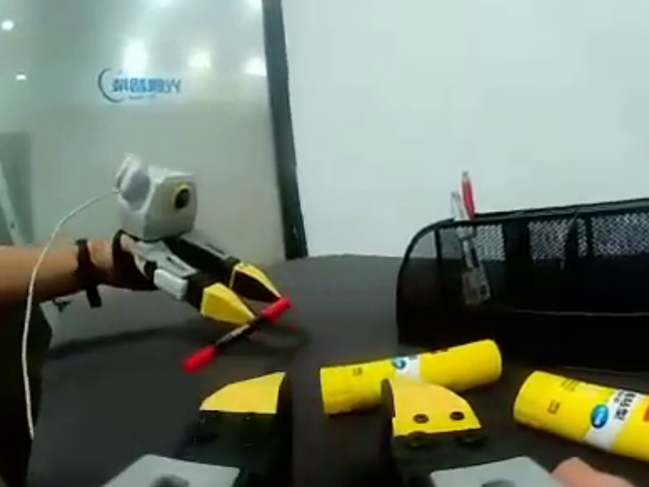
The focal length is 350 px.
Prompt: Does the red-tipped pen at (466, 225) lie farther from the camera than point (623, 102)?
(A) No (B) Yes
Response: (A) No

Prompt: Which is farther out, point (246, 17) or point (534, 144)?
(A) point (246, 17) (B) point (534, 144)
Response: (A) point (246, 17)

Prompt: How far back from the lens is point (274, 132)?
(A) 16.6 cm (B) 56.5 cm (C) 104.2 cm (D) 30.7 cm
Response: (C) 104.2 cm

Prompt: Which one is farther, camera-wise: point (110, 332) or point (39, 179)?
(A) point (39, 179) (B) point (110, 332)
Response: (A) point (39, 179)

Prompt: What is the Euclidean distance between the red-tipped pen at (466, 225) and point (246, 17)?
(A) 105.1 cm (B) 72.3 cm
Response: (A) 105.1 cm

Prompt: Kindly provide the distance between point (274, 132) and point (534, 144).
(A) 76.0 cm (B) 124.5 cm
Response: (A) 76.0 cm

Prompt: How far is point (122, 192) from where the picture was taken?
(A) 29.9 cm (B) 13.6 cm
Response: (A) 29.9 cm

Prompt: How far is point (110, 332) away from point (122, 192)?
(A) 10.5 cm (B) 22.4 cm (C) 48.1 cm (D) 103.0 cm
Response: (B) 22.4 cm

